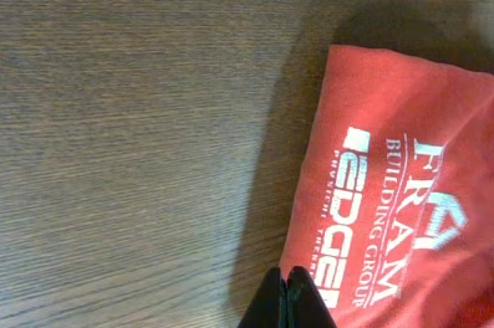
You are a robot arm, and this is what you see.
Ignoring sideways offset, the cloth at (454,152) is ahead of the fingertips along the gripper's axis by 15.0 centimetres.
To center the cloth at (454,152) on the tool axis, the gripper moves 10.0 centimetres right and 4.1 centimetres down.
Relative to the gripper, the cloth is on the right.
